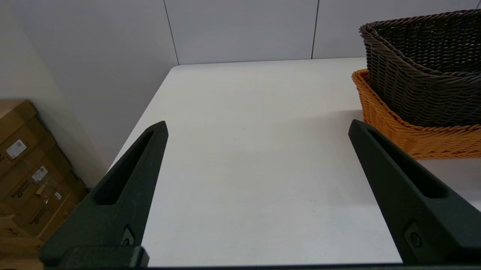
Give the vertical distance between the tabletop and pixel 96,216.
approx. 235 mm

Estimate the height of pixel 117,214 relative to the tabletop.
approx. 234 mm

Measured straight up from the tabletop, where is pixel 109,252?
approx. 239 mm

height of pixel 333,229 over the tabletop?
approx. 0 mm

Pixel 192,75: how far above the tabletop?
approx. 0 mm

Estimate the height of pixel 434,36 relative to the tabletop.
approx. 141 mm

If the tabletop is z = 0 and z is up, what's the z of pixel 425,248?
approx. 222 mm

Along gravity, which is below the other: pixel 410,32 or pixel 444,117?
pixel 444,117

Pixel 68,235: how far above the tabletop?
approx. 236 mm

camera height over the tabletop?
approx. 297 mm

